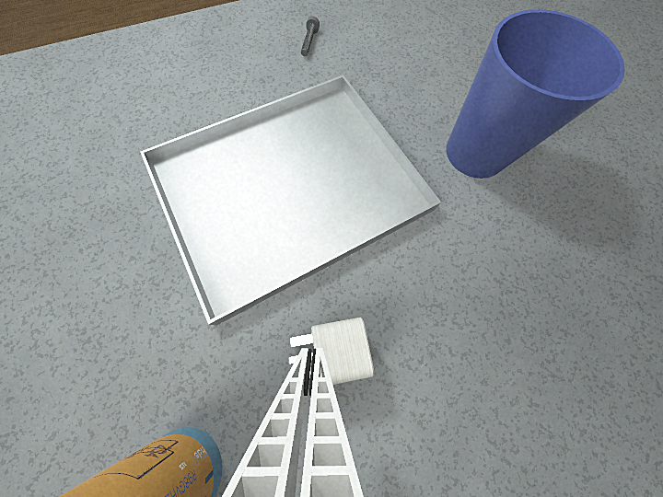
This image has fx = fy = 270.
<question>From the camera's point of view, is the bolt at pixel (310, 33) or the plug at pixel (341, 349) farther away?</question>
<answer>bolt</answer>
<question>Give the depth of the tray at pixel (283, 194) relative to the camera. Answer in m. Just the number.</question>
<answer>0.239</answer>
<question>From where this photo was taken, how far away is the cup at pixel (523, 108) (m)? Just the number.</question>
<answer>0.173</answer>
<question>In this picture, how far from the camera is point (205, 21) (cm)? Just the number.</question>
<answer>31.8</answer>
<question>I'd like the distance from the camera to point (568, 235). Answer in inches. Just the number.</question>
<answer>9.4</answer>
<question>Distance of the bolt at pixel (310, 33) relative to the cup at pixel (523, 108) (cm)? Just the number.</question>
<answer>24.8</answer>
